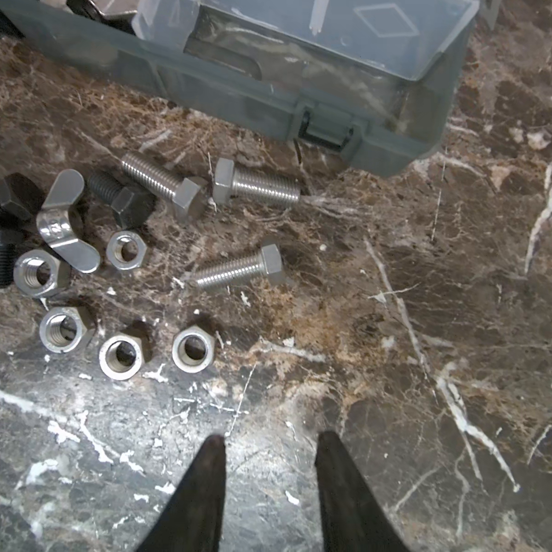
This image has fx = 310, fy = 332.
If a divider were set up midway between the silver screw at (218, 274) and the black screw at (3, 238), which compartment would the black screw at (3, 238) end up in, from the camera's view: left or right?
a. right
b. left
b
Suppose a straight sweep across the picture passes the black screw at (3, 238) and then the silver screw at (218, 274). Does it end on the right or left side?
a. left
b. right
b
